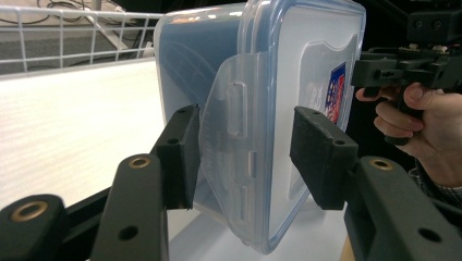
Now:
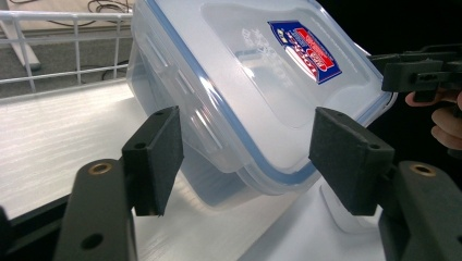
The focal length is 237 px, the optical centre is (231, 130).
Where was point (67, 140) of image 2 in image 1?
[14, 118]
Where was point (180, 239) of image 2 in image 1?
hidden
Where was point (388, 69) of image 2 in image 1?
moved
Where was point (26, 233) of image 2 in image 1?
on the gripper
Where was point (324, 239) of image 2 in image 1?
hidden
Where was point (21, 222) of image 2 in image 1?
on the gripper
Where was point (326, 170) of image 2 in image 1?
on the gripper
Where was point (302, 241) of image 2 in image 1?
hidden
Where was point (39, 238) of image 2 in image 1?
on the gripper
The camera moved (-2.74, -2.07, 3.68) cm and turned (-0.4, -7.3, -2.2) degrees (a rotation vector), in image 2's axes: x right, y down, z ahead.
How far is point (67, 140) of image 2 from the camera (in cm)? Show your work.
Match in image 1: (14, 118)
Lens distortion: small
With the camera's turn undone = (14, 118) rotated by (0.4, 7.3, 2.2) degrees = (64, 111)
Parallax in y = 111 - 140 = -29 px
Pixels from centre = 111 - 130 = -19 px
Depth = (focal length * move down - pixels from centre * move ahead) / parallax = (237 * (-2.07) - (-19) * 3.68) / (-29) = (-490.59 - (-69.92)) / (-29) = -420.67 / (-29) = 14.5 cm
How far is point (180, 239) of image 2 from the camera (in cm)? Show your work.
Match in image 1: hidden, so can't triangulate
Depth by eye ~ 12.5 cm
